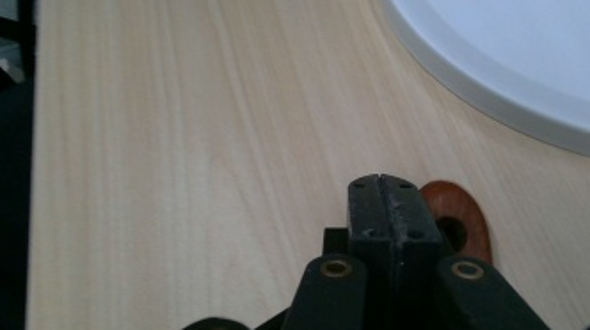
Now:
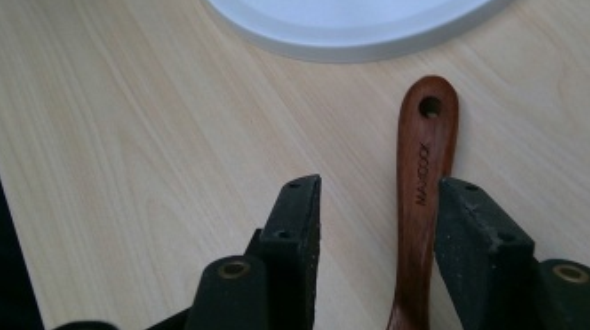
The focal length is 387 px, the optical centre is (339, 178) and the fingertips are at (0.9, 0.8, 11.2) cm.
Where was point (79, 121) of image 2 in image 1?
[160, 106]
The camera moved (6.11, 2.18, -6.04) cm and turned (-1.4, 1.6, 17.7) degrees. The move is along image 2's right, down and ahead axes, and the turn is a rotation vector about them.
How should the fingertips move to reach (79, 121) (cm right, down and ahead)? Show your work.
Same point in image 1: (160, 106)
Lens distortion: small
With the camera's turn undone = (160, 106) rotated by (1.4, -1.6, -17.7) degrees = (131, 156)
Parallax in x = 131 - 79 = 52 px
Pixels from centre = 131 - 339 = -208 px
Depth = (focal length * move right - pixels from centre * move ahead) / parallax = (387 * 6.11 - (-208) * (-6.04)) / 52 = (2364.57 - 1256.32) / 52 = 1108.25 / 52 = 21.3 cm
Right of the camera ~ -14.5 cm
Down from the camera ~ -3.2 cm
From the fingertips = (right, down, depth) - fingertips = (-14.5, -3.2, 21.3) - (0.9, 0.8, 11.2) = (-15.4, -4.0, 10.1) cm
Between the fingers? no
